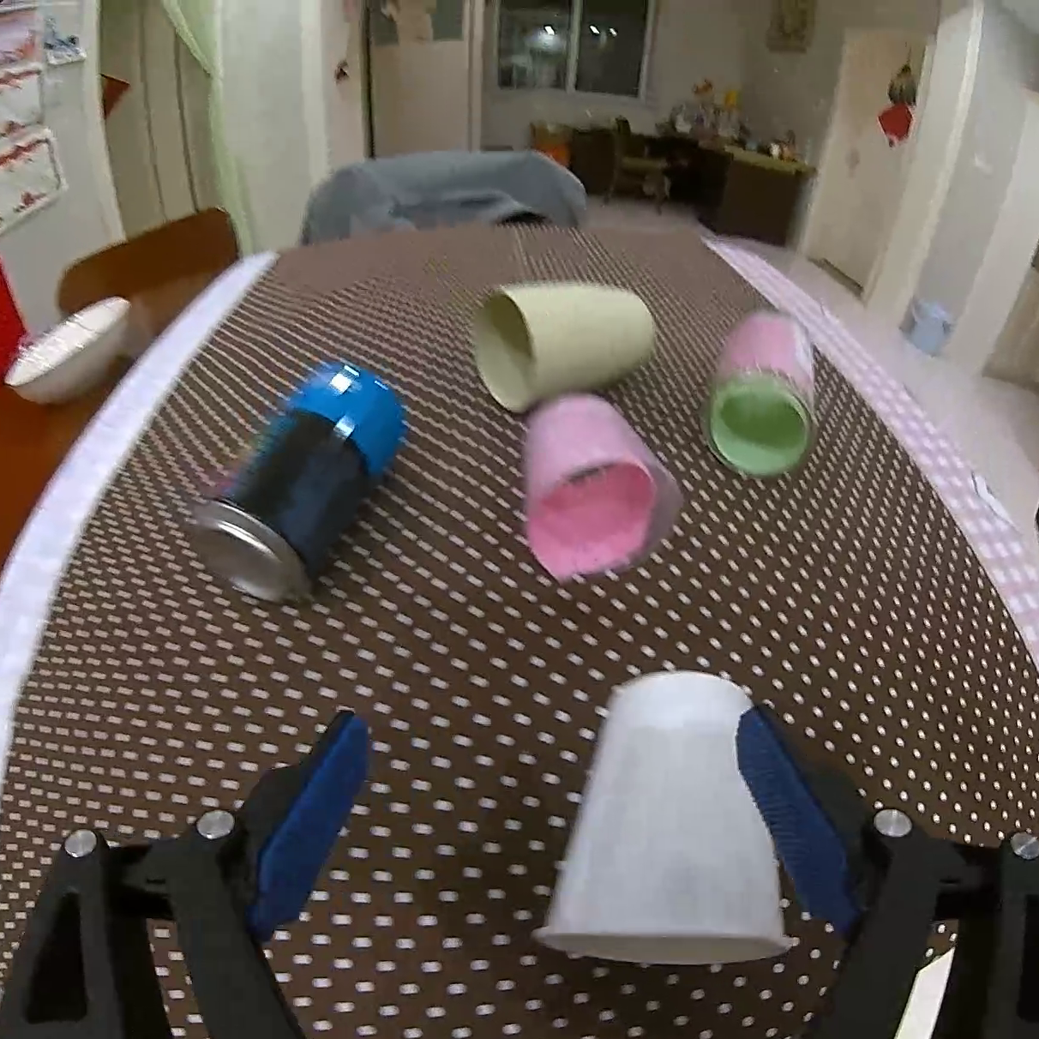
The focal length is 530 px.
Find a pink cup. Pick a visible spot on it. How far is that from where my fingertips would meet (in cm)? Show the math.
Where the fingertips would meet: pixel (551, 711), depth ≈ 13.1 cm
Pink cup: pixel (600, 497), depth ≈ 23.1 cm
Ahead = object depth − fingertip depth = 23.1 − 13.1 = 10.0 cm
Right of the fingertips ≈ 2.2 cm
Down from the fingertips ≈ -6.8 cm
Distance = √(ahead² + right² + down²) = √(10.0² + 2.2² + (-6.8)²) = 12.3 cm
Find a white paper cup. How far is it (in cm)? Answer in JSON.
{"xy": [543, 338], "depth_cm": 27.5}
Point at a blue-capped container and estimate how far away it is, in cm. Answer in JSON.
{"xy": [267, 531], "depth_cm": 18.6}
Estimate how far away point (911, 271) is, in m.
2.171
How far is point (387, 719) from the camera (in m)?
0.197
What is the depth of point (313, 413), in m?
0.219
